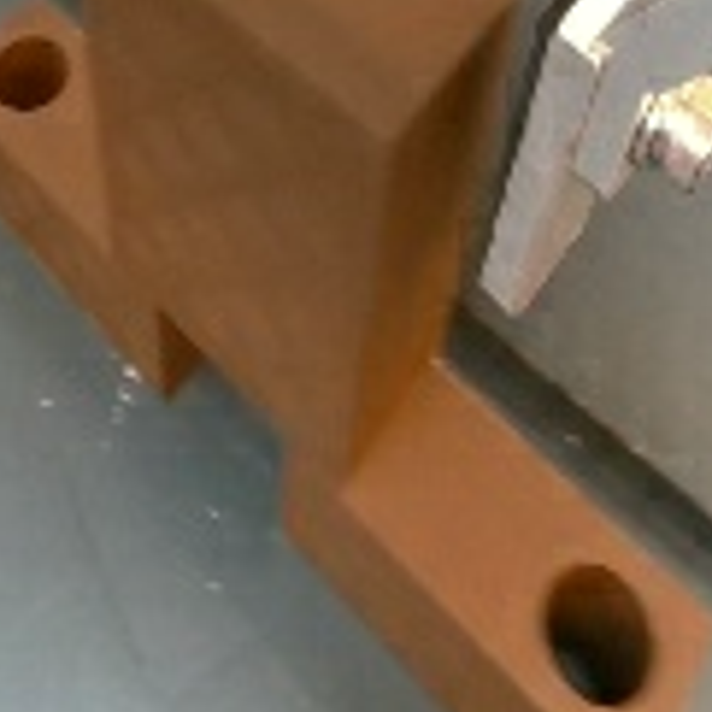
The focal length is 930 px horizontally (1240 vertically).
1. Between pixel column 656, row 697 and pixel column 444, row 532, how far is it? Measure in metres.
0.039 m.
2. Would you say pixel column 161, row 85 or pixel column 44, row 420 is farther from the camera?
Pixel column 44, row 420.
3. Which one is less deep in the scene, pixel column 697, row 508 or pixel column 561, row 597?
Pixel column 561, row 597.
4. Tell me how much more distant pixel column 173, row 603 is than pixel column 656, row 697. Measure in metres.
0.029 m.
